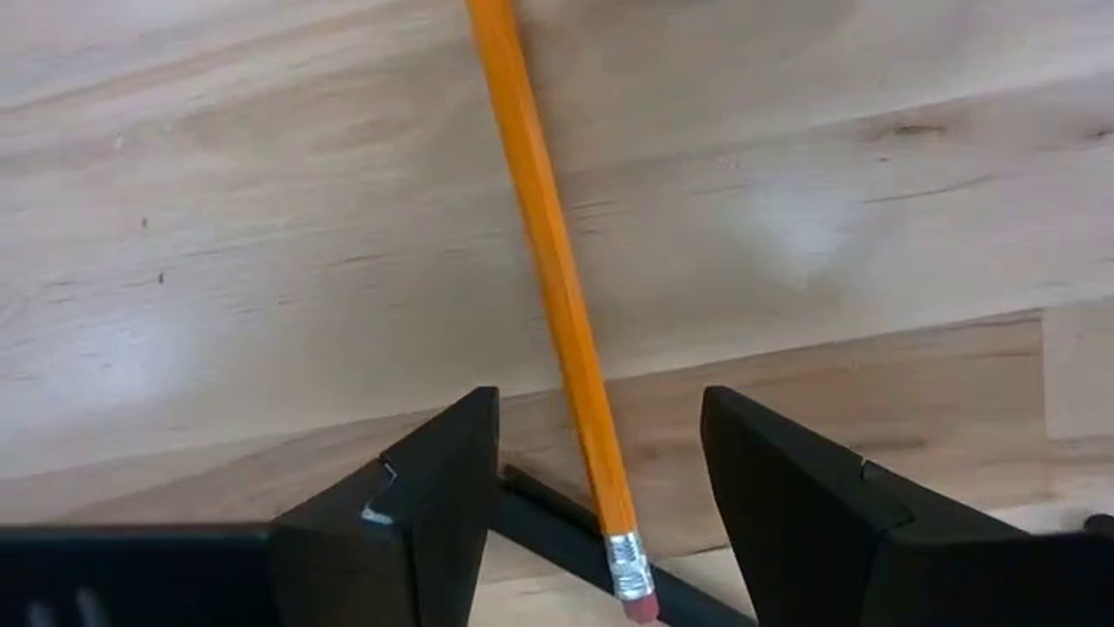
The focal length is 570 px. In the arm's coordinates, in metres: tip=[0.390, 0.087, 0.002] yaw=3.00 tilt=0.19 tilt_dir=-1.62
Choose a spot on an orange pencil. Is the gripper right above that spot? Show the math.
Orange pencil: at (542, 227)
Spot straight below the gripper: (611, 410)
Error right in the picture ≈ -0.014 m
Error up in the picture ≈ 0.036 m
Picture right, in the arm's axes = (cos(yaw), sin(yaw)) = (cos(3.00), sin(3.00)) = (-0.990, 0.141)
Picture up, in the arm's axes = (-sin(yaw), cos(yaw)) = (-0.141, -0.990)
Move = error right · picture right + error up · picture up = -0.014 · (-0.990, 0.141) + 0.036 · (-0.141, -0.990) = (0.009, -0.038) m
New position = tip + move = (0.390, 0.087) + (0.009, -0.038) = (0.399, 0.049) m
Length of the move = √(0.009² + (-0.038)²) = 0.039 m
Lined up (within 0.02 m)? 0.039 ≥ 0.02, so no
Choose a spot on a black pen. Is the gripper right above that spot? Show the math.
Black pen: at (549, 519)
Spot straight below the gripper: (611, 410)
Error right in the picture ≈ -0.013 m
Error up in the picture ≈ -0.026 m
Picture right, in the arm's axes = (cos(yaw), sin(yaw)) = (cos(3.00), sin(3.00)) = (-0.990, 0.141)
Picture up, in the arm's axes = (-sin(yaw), cos(yaw)) = (-0.141, -0.990)
Move = error right · picture right + error up · picture up = -0.013 · (-0.990, 0.141) + (-0.026) · (-0.141, -0.990) = (0.017, 0.024) m
New position = tip + move = (0.390, 0.087) + (0.017, 0.024) = (0.407, 0.111) m
Length of the move = √(0.017² + 0.024²) = 0.029 m
Lined up (within 0.02 m)? 0.029 ≥ 0.02, so no
